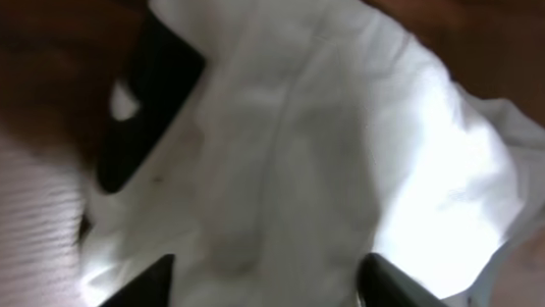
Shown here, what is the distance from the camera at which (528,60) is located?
9.03 inches

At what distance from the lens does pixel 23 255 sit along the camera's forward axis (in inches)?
4.84

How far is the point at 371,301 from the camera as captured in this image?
3.36 inches

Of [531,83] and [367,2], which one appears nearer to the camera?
[367,2]

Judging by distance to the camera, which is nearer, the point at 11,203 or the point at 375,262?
the point at 375,262

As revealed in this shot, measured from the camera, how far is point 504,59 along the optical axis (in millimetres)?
218

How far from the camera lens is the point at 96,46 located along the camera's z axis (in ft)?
0.377

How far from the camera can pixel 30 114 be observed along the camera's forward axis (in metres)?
0.112

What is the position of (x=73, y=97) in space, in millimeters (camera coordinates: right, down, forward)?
(-70, -20, 116)

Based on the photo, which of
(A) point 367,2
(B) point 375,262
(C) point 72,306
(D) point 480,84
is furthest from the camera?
(D) point 480,84

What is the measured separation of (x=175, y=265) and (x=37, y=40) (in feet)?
0.281

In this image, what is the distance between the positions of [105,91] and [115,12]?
2.8cm

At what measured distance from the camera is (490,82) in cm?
21.7

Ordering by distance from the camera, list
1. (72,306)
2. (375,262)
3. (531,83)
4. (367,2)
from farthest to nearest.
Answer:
(531,83)
(367,2)
(72,306)
(375,262)

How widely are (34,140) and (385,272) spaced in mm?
120

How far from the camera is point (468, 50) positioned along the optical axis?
19.9 centimetres

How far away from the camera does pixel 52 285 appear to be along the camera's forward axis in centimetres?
13.0

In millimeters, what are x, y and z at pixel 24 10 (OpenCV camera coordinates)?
(-78, -45, 104)

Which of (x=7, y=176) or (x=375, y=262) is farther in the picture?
(x=7, y=176)

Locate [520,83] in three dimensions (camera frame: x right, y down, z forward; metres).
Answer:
(0.176, -0.050, 0.232)

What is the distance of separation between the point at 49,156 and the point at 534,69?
29.9cm

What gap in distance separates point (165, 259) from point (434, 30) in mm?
180

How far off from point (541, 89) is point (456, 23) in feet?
0.377
